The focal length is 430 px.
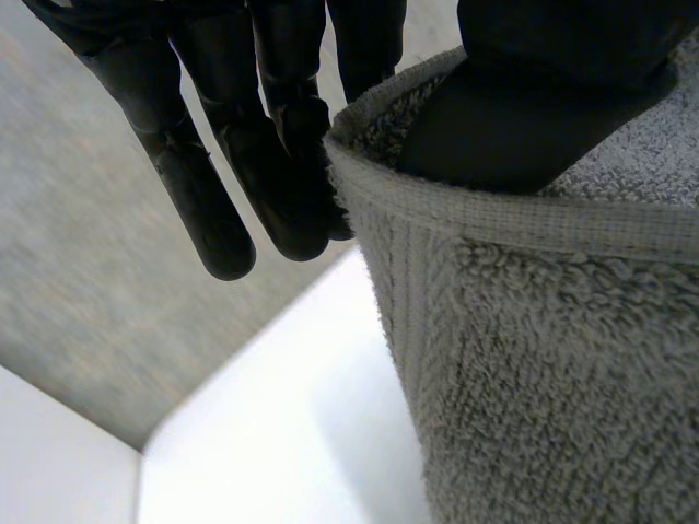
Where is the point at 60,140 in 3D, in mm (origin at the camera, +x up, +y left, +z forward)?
(136, 323, 479)

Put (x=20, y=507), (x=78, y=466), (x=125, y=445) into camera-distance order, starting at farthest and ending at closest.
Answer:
(x=125, y=445)
(x=78, y=466)
(x=20, y=507)

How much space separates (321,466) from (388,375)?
0.326ft

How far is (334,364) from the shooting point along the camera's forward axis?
46.7 cm

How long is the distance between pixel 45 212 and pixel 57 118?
10.7 centimetres

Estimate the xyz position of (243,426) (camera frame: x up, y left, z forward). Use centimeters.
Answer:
(-18.7, 12.0, 48.5)

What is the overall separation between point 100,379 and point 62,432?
78 mm

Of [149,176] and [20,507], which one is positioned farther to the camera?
[149,176]

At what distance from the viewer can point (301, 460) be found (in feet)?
1.28

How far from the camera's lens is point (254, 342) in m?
0.61

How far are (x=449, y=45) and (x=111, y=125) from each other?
46.8 cm

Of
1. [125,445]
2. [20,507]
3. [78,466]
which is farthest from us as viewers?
[125,445]

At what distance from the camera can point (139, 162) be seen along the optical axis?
0.51m

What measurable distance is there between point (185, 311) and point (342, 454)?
0.32 metres

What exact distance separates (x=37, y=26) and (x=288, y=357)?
448 mm

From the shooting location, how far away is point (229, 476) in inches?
17.18

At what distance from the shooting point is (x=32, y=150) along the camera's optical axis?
0.47m

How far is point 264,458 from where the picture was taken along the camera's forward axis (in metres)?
0.42

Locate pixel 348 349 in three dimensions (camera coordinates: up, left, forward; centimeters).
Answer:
(-9.6, 0.1, 47.1)

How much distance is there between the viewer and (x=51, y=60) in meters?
0.46

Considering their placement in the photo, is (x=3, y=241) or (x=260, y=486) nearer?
(x=260, y=486)

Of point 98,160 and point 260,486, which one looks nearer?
point 260,486

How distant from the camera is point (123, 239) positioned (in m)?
0.53
